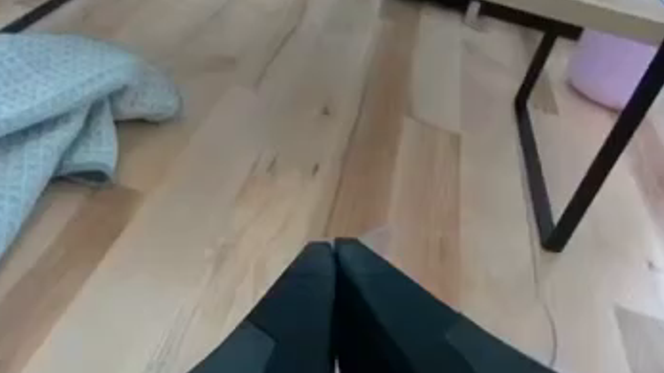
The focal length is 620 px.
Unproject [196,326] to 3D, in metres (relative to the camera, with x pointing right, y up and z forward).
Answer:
(-0.061, -0.062, 0.276)

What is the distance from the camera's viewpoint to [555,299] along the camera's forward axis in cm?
35.7

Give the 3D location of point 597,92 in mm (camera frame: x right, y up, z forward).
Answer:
(242, 87, 590)

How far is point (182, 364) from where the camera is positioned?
0.26m

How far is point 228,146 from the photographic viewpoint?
39.2cm

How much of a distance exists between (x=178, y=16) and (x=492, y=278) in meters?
0.35

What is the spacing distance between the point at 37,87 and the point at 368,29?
36.9 cm

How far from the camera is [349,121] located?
458 millimetres

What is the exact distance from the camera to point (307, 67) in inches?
20.11

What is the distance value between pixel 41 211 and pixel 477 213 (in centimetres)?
25.9

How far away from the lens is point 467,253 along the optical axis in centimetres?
36.9

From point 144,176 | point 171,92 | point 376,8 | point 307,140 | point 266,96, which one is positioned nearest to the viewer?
point 144,176

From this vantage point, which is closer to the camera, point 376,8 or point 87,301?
point 87,301

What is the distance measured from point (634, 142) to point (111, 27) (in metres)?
0.45

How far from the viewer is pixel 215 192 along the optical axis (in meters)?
0.35

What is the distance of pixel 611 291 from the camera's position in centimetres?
37.6

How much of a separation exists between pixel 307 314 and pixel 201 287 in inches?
9.01

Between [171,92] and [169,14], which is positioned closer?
[171,92]

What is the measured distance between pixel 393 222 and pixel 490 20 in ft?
1.41

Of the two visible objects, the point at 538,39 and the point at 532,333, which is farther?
the point at 538,39

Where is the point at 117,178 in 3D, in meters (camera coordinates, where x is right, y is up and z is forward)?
(-0.121, 0.004, 0.340)

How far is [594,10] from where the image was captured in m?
0.30

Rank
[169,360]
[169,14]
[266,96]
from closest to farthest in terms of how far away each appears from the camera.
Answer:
[169,360] → [266,96] → [169,14]
